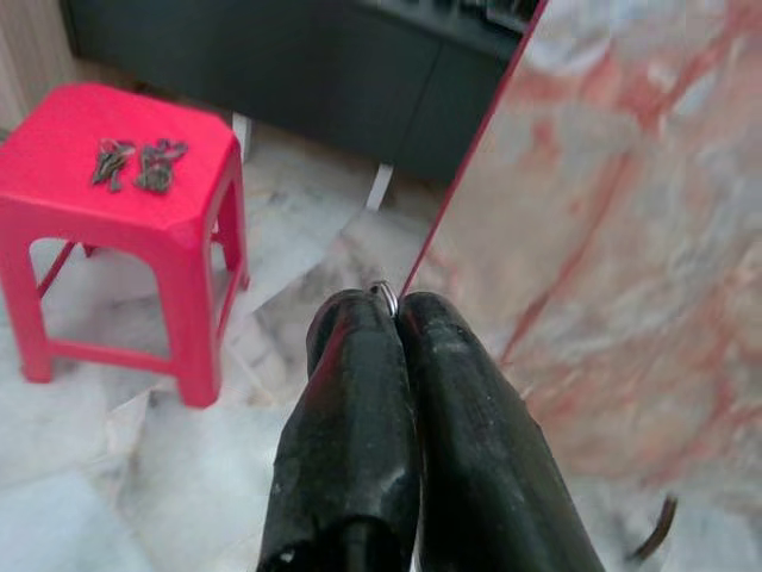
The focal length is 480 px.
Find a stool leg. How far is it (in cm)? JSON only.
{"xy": [17, 273], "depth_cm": 65.5}
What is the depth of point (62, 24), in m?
1.028
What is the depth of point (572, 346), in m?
0.550
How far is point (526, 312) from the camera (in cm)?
51.9
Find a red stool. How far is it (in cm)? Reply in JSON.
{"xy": [49, 197], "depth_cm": 57.4}
